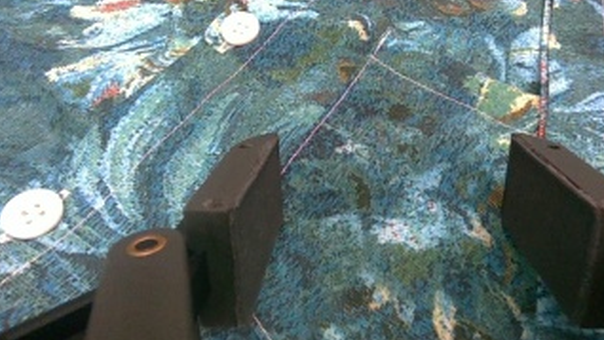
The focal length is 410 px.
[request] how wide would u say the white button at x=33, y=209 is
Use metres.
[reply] 0.016 m
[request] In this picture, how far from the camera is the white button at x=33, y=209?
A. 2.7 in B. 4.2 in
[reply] B
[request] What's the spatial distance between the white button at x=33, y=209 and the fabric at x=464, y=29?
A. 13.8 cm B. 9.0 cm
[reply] A
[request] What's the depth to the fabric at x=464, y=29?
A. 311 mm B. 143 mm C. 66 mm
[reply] B
